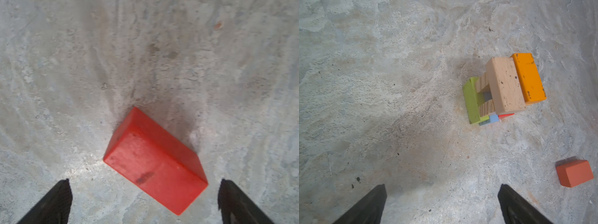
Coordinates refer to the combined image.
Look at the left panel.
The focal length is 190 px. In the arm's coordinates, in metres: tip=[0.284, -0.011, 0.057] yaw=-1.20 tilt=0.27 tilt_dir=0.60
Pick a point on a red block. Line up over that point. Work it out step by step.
Red block: at (155, 161)
Spot straight below the gripper: (143, 168)
Error right in the image ≈ 0.007 m
Error up in the image ≈ 0.004 m
Image right, in the arm's axes = (cos(yaw), sin(yaw)) = (cos(-1.20), sin(-1.20)) = (0.362, -0.932)
Image up, in the arm's axes = (-sin(yaw), cos(yaw)) = (0.932, 0.362)
Move = error right × image right + error up × image up = 0.007 × (0.362, -0.932) + 0.004 × (0.932, 0.362) = (0.006, -0.005) m
New position = tip + move = (0.284, -0.011) + (0.006, -0.005) = (0.290, -0.016) m
Length of the move = √(0.006² + (-0.005)²) = 0.008 m
Already lined up (within 0.02 m)? 0.008 < 0.02, so yes
